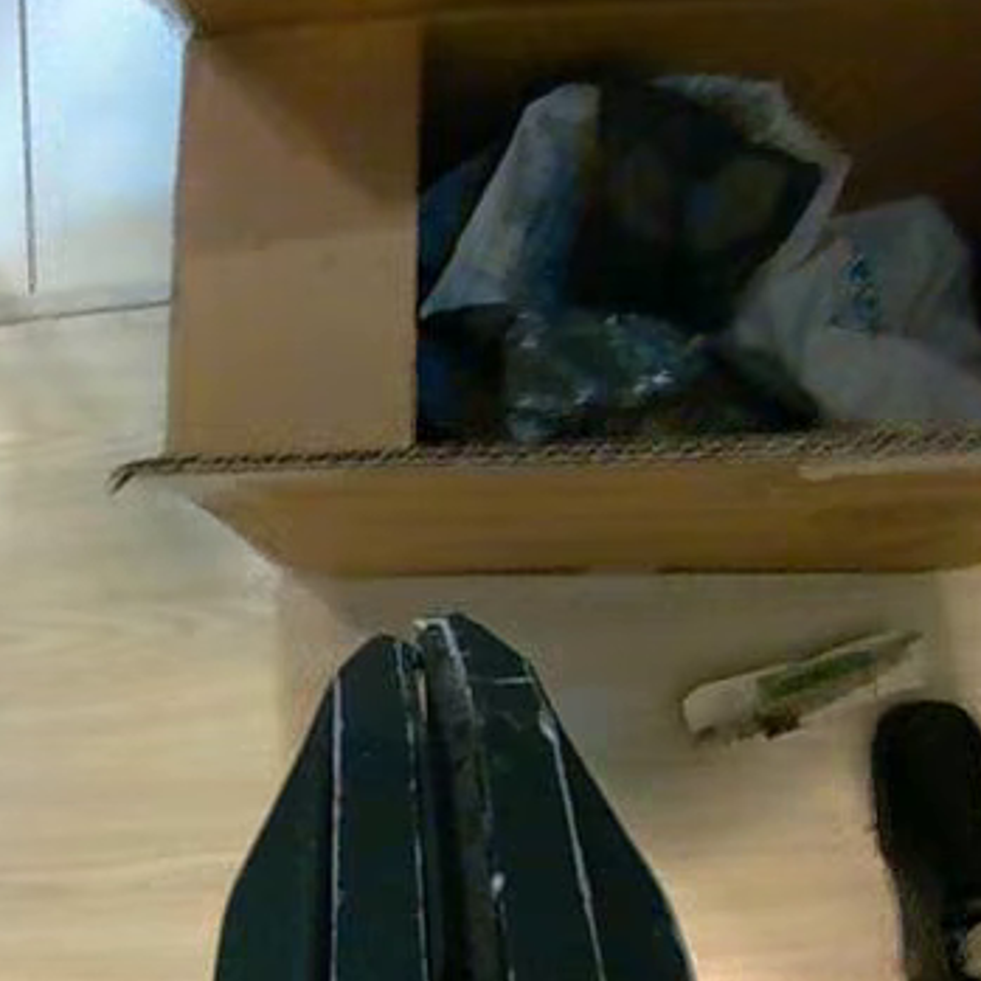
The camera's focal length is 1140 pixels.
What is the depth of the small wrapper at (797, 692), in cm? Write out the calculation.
Real span ≈ 14.0 cm
Edges: (689, 725), (921, 656)
Span in pixels = sqrt((921 - 689)^2 + (725 - 656)^2) = 242 px
Distance from the camera = focal length * real span / span in pixels = 1140 * 14.0 / 242 = 66.0 cm
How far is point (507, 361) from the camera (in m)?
0.386
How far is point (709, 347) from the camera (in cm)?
38.0
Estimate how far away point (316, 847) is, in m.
0.074
